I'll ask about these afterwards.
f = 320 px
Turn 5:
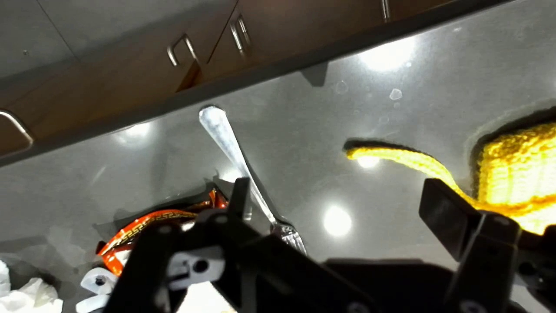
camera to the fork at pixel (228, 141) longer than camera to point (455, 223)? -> Yes
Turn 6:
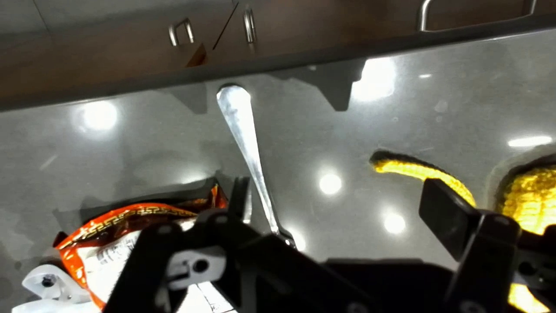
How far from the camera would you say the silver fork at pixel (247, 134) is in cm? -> 22.5
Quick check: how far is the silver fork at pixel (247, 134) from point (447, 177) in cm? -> 15.6
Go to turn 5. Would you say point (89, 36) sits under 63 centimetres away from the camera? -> No
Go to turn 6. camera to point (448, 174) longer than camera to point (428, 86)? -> Yes
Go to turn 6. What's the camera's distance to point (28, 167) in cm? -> 23.8
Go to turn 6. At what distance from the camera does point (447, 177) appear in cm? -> 24.6
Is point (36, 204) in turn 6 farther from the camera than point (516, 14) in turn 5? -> Yes
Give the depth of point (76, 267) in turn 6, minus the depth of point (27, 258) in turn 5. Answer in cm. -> -10.0
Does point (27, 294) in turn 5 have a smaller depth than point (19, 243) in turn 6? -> No
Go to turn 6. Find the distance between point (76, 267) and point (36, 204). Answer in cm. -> 6.0
